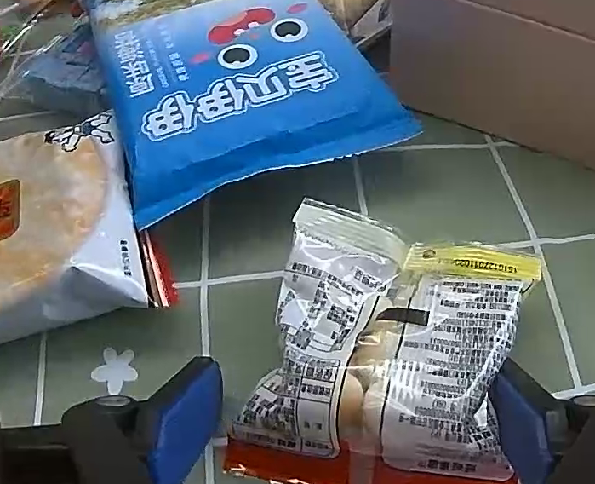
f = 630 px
- how much further back is the spot at pixel (251, 157) compared to the spot at pixel (543, 463)
Use cm. No need to be exact.
= 10
- depth of the spot at pixel (177, 156)
Use cm. No need to be exact.
= 19
- camera to the spot at pixel (319, 338) distance pls
Use cm. No need to be exact.
= 14
- Find out if the spot at pixel (403, 92) is farther than 10 centimeters from the camera
= Yes
- how far between the spot at pixel (528, 143) and the spot at pixel (403, 92)
Use cm. No need to be exact.
= 5
- From where this photo was taken, how far away is the spot at pixel (528, 143)? Use cm. No need to be exact.
= 21
